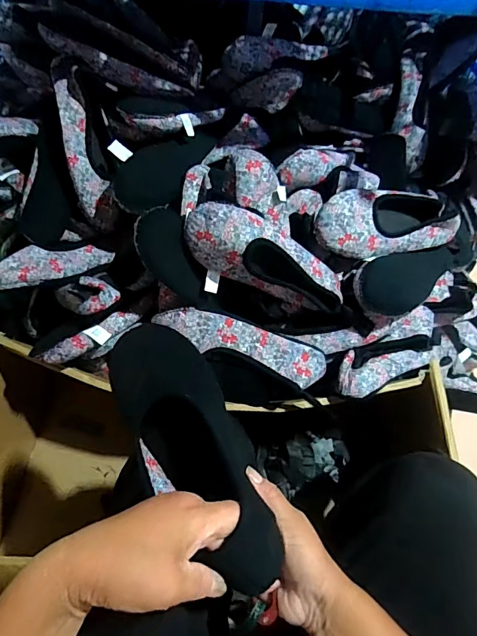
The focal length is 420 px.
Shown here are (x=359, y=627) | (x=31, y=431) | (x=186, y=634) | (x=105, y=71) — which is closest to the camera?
(x=359, y=627)

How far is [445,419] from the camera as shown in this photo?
0.620m

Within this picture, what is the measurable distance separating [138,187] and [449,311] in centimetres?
55.7

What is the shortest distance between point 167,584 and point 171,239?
0.425m

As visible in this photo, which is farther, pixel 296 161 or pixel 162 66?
pixel 162 66

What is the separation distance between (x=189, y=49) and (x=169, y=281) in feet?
1.754

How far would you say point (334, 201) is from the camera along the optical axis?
63.5 centimetres

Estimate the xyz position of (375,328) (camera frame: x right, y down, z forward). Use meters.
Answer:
(0.210, 0.016, 0.643)

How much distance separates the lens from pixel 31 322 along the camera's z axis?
2.353 feet

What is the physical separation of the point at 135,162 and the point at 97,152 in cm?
7.7

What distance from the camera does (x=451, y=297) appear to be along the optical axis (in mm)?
736

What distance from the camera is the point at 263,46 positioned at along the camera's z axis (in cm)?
78.1

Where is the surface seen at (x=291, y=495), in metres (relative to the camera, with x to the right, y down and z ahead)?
(0.097, 0.325, 0.773)

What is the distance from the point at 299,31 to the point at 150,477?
0.911m

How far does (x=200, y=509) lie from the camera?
0.995 ft

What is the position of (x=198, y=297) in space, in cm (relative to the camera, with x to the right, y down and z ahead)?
(-5.8, -3.0, 60.8)

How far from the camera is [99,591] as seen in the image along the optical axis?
0.268 meters

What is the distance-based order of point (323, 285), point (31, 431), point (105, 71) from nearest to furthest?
1. point (323, 285)
2. point (105, 71)
3. point (31, 431)

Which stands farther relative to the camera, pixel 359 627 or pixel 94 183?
pixel 94 183

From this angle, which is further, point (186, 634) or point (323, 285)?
point (323, 285)

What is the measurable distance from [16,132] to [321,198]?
493 millimetres

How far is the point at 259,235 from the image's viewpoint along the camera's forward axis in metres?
0.563

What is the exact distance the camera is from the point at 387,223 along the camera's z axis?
0.642 metres
